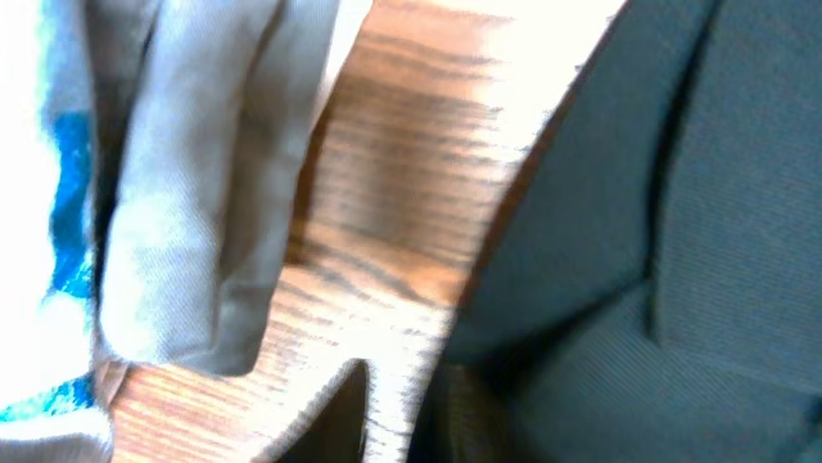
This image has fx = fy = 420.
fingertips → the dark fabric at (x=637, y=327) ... 6.4 cm
